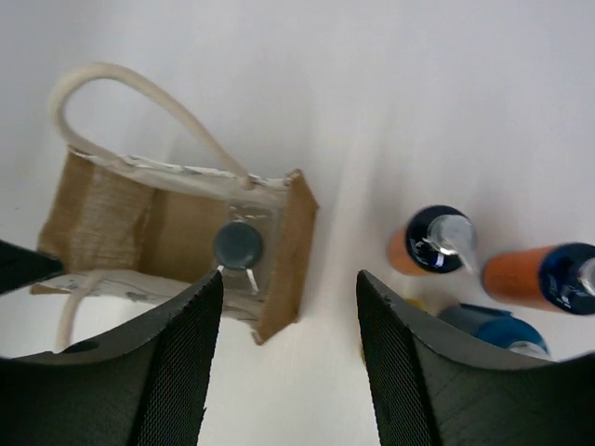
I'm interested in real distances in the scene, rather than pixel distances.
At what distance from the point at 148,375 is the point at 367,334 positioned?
0.081m

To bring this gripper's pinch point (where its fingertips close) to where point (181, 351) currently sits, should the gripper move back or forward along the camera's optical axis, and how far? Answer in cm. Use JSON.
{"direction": "back", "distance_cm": 5.2}

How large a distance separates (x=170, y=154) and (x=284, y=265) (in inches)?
10.31

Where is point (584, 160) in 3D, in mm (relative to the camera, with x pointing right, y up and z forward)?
(324, 74, 407)

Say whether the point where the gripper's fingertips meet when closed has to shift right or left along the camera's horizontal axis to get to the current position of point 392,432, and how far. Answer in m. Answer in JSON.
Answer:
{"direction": "right", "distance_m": 0.030}

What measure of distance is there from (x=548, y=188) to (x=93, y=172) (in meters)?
0.481

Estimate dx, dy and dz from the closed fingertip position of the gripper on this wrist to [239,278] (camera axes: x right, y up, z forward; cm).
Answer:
(-3.9, -1.8, 12.1)

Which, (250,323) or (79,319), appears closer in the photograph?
(250,323)

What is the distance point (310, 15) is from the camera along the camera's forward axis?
47.6 centimetres

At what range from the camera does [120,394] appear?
63 millimetres

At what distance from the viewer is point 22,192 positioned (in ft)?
1.620

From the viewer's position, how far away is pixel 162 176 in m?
0.354

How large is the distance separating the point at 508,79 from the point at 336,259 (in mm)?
298

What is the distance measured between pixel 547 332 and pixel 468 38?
355 mm

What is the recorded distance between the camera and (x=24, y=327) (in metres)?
0.467

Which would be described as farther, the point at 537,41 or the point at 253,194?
the point at 537,41

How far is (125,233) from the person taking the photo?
0.393 m

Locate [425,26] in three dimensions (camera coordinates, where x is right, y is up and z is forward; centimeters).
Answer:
(16.1, 25.1, 45.3)

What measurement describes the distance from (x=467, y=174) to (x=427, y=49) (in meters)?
0.165

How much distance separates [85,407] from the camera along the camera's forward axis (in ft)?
0.179

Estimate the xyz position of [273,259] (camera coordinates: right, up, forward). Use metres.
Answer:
(-0.018, -0.025, 0.273)

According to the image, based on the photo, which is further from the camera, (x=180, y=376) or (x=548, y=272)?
(x=548, y=272)

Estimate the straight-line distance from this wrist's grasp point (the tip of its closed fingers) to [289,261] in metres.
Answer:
0.169

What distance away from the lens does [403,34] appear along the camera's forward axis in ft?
1.494

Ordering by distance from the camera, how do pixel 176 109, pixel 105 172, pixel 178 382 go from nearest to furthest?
pixel 178 382, pixel 176 109, pixel 105 172

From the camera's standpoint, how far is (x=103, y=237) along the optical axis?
369 mm

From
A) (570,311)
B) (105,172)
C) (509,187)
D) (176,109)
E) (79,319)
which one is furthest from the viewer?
(79,319)
